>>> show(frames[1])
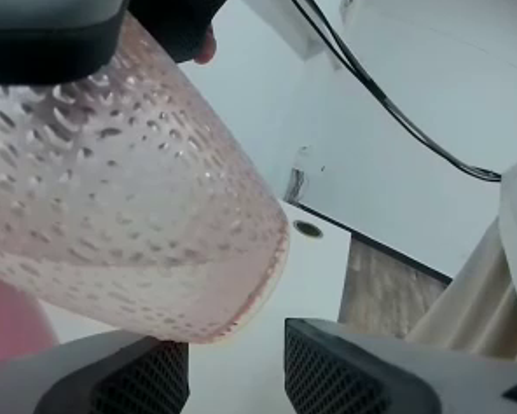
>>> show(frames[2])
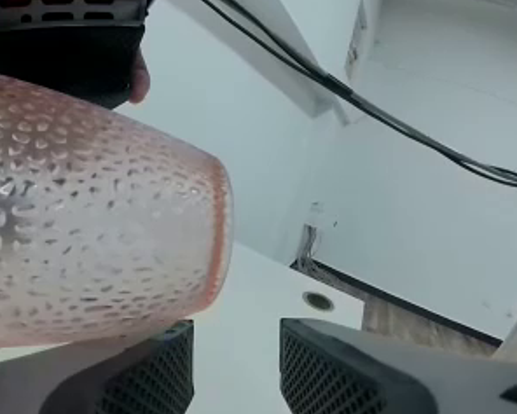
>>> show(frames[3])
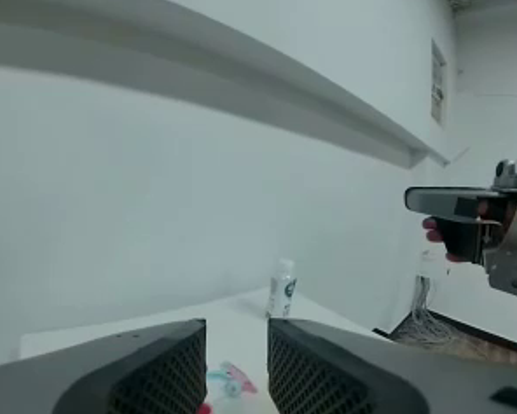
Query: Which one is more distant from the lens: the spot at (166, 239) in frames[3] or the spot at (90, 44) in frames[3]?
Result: The spot at (166, 239) in frames[3].
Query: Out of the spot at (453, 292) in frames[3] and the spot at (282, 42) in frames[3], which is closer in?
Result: The spot at (282, 42) in frames[3].
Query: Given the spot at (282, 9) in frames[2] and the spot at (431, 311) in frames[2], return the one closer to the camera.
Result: The spot at (282, 9) in frames[2].
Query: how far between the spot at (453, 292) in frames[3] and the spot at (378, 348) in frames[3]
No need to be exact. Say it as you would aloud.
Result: Two hundred sixty-three centimetres.
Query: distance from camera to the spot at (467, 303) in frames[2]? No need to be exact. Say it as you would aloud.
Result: One hundred ninety-six centimetres.
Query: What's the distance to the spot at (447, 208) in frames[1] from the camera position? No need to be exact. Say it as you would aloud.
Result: Two hundred nine centimetres.
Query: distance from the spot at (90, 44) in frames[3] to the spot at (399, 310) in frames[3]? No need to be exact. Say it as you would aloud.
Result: Two hundred fifty-three centimetres.
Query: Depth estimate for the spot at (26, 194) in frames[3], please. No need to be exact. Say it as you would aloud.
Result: Forty-four centimetres.
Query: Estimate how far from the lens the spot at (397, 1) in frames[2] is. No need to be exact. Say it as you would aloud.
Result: Two hundred five centimetres.
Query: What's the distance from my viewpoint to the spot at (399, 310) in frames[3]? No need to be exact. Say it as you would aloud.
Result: Two hundred three centimetres.
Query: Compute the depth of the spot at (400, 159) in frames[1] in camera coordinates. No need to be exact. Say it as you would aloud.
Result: Two hundred sixteen centimetres.
